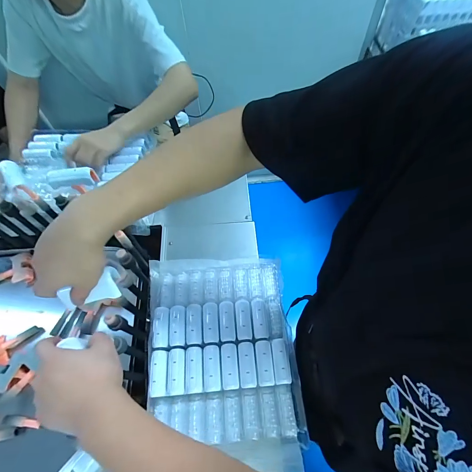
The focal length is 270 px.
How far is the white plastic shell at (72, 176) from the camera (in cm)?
49.2
